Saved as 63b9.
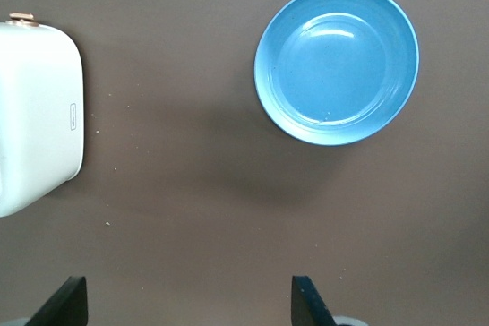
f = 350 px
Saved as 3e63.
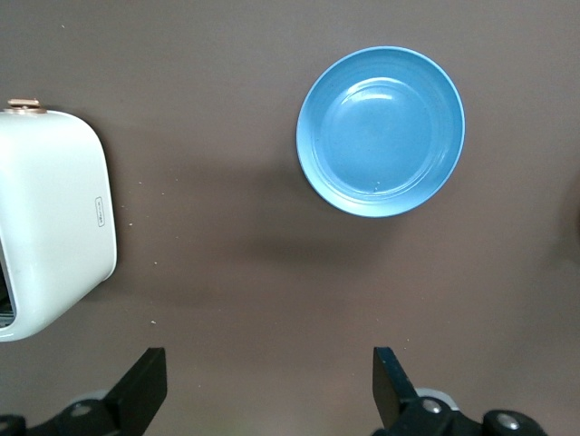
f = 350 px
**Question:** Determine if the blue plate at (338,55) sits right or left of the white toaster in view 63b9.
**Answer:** Right

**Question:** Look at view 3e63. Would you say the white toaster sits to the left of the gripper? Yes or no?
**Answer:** Yes

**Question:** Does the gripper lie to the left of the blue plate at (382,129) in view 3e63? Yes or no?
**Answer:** Yes

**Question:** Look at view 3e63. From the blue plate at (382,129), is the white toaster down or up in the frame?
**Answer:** Down

